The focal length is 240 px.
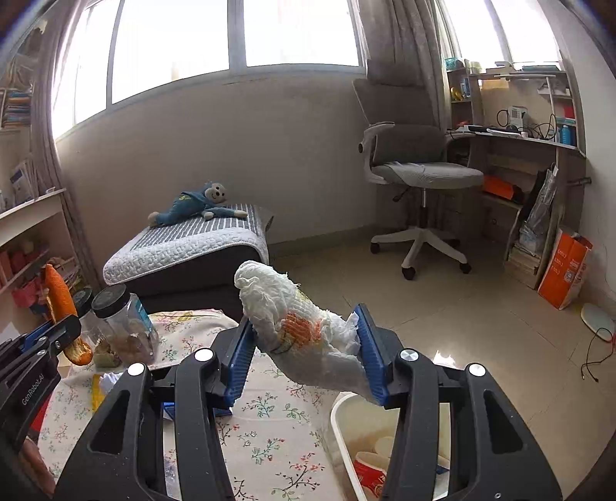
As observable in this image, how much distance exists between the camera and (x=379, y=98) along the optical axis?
40.80 inches

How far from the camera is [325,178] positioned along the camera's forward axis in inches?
50.55

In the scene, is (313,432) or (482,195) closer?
(313,432)

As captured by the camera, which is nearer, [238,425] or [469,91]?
[238,425]

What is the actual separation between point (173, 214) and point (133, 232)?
501 mm

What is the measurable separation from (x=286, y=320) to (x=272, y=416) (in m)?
0.29

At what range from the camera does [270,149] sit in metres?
1.15

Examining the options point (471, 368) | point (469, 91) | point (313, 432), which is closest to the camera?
point (471, 368)

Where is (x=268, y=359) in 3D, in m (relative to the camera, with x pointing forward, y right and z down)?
(0.393, -0.072, 0.193)

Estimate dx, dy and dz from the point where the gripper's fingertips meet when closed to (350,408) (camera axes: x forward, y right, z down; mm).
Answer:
(170, 63, 200)

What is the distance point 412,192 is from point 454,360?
998mm

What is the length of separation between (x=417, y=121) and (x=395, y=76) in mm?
306

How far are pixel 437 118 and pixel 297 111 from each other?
0.82 metres

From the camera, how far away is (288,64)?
98.1 centimetres

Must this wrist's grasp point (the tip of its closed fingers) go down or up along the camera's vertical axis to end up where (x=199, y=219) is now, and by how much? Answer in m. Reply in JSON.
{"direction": "up", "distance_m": 0.161}

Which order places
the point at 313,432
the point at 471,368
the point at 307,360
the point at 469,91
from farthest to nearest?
1. the point at 469,91
2. the point at 313,432
3. the point at 307,360
4. the point at 471,368

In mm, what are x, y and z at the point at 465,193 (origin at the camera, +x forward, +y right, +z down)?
(1143, 919, -341)

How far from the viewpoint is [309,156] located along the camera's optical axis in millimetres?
1213

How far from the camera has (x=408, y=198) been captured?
1.30 m

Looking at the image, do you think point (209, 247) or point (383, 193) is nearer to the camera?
point (209, 247)

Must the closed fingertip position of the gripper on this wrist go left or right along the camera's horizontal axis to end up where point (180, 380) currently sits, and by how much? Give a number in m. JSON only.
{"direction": "left", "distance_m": 0.042}

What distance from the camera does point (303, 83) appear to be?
3.427ft

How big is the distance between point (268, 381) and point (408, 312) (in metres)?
0.65

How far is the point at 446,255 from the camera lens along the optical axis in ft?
3.80

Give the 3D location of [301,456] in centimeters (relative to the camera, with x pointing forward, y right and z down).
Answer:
(22.1, -0.9, 26.3)

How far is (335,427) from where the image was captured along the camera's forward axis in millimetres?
255

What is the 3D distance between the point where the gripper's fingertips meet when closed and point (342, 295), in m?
0.88
